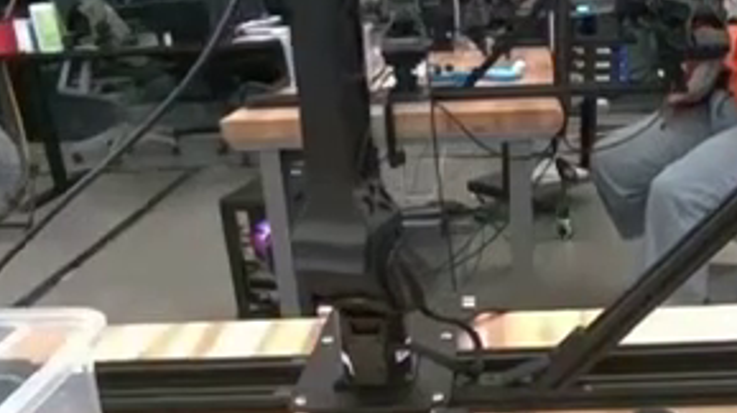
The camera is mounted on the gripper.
Q1. Pixel (34, 31) — depth? [metres]
A1. 4.277 meters

Q2. Pixel (235, 406) — depth? [metres]
A2. 0.673 meters

Q3. Pixel (8, 289) — depth? [metres]
A3. 3.479 meters

Q4. Pixel (274, 396) — depth? [metres]
A4. 0.668 meters

Q5. Pixel (399, 401) — depth? [metres]
A5. 0.631 meters

Q6. Pixel (618, 350) — depth? [metres]
A6. 0.668 meters

Q7. Say the depth of pixel (373, 319). [metres]
A7. 0.631 meters

Q8. What distance separates pixel (34, 31) from pixel (618, 350)? [metres]
A8. 4.125 meters

